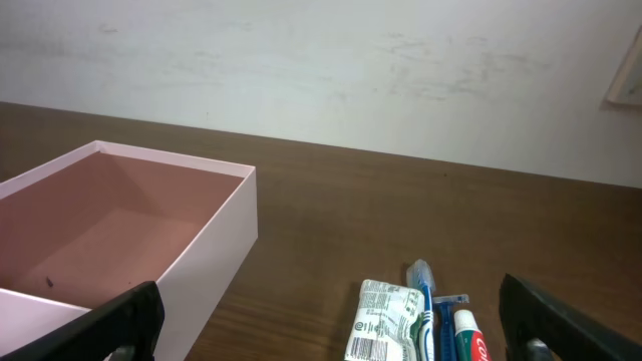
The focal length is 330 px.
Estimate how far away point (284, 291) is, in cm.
31.3
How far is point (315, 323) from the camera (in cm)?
28.4
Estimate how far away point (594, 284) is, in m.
0.35
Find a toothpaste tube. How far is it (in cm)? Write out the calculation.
Position in the image: (468, 337)
Opposite edges: (455, 338), (482, 334)
Size in pixels = √((482 - 455)² + (338 - 334)²) = 27 px
Real size ≈ 2.1 cm
Depth = focal length · real size / size in pixels = 330 · 2.1 / 27 = 25.7 cm
